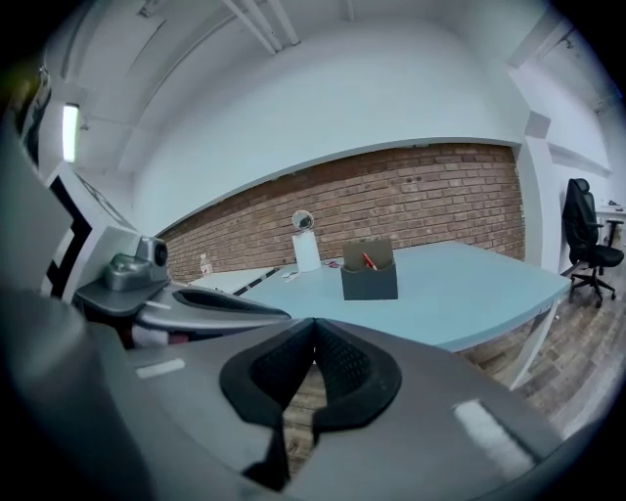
The range from the camera to the holder at (370, 278) is 38.9 cm.
The real-world distance between the spot at pixel (210, 139) and the holder at (370, 278) is approximately 162.6 cm.
In camera coordinates, the spot at pixel (240, 341) has a depth of 6.0 cm.
Of the two, the spot at pixel (210, 139) and the spot at pixel (443, 322), the one nearest the camera is the spot at pixel (443, 322).
Looking through the camera, the spot at pixel (231, 310) is about 9.2 cm away.
Looking through the camera, the spot at pixel (279, 301) is about 50.9 cm away.
